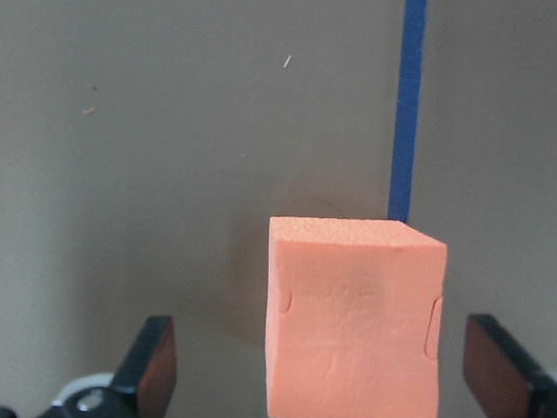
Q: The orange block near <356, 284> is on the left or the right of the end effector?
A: Going by the photo, right.
